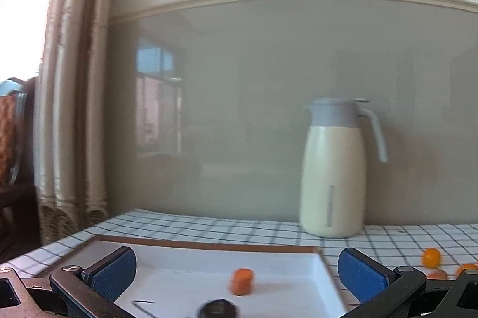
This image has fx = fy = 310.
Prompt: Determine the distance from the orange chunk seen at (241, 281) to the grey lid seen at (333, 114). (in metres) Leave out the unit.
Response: 0.365

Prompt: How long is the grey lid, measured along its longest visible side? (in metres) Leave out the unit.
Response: 0.097

